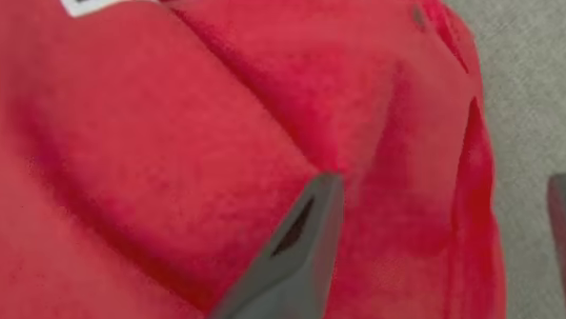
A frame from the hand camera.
The spot at (279, 272) and the spot at (281, 106) differ in depth, and the closer of them is the spot at (279, 272).
In camera coordinates, the spot at (516, 61) has a depth of 18.2 centimetres.
distance from the spot at (254, 80) to the spot at (552, 125) is roughly 12.0 centimetres
Of the spot at (254, 80) and the spot at (518, 116), the more distant from the viewpoint is the spot at (518, 116).
